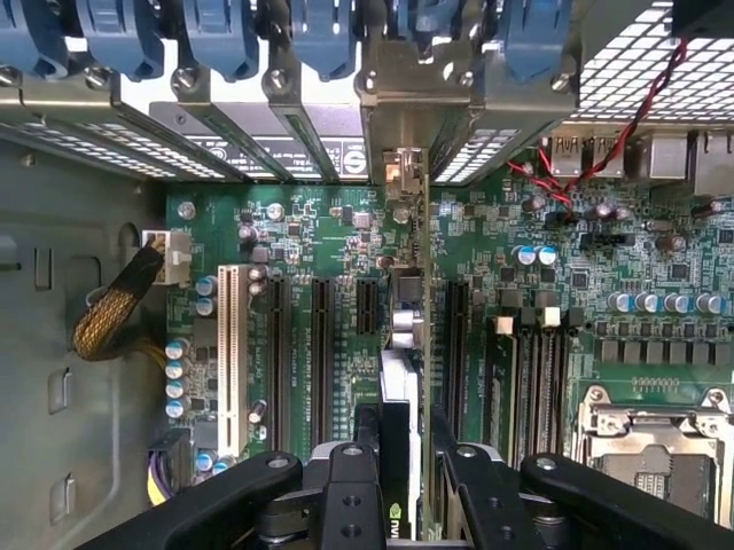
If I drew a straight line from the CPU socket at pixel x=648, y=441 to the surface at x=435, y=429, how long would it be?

Close to 0.135 m.

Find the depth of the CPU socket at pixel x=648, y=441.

It's 0.207 m away.

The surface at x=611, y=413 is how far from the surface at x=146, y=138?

Roughly 0.218 m in a straight line.

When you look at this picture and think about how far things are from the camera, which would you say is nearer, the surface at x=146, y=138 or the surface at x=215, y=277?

The nearer one is the surface at x=146, y=138.

